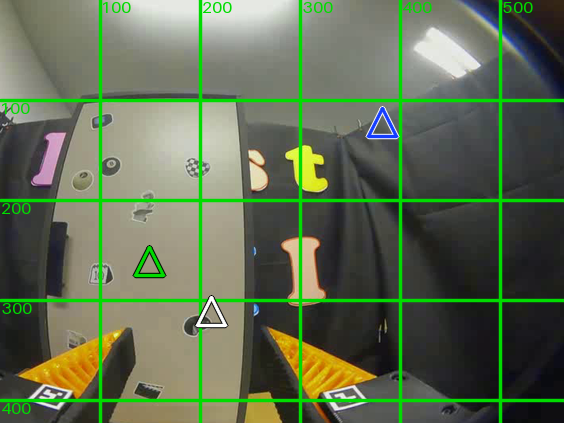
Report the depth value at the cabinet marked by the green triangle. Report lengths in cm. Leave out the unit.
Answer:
36.1
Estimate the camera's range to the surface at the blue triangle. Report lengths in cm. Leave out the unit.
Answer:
105.2
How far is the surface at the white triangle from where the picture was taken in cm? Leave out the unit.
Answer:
36.9
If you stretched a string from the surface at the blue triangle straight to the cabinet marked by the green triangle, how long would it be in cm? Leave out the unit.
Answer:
112.4
